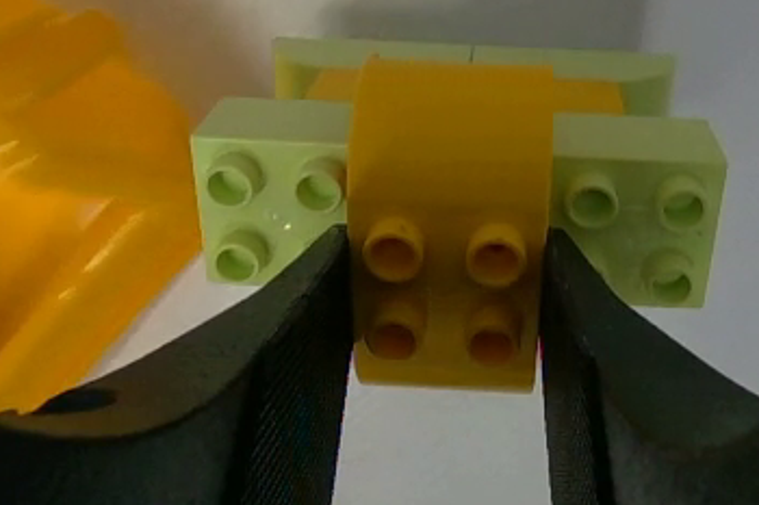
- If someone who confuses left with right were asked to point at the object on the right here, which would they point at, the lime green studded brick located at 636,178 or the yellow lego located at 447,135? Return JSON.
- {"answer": "the yellow lego"}
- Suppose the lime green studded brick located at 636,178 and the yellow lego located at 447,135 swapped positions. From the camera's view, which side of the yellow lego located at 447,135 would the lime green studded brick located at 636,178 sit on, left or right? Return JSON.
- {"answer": "left"}
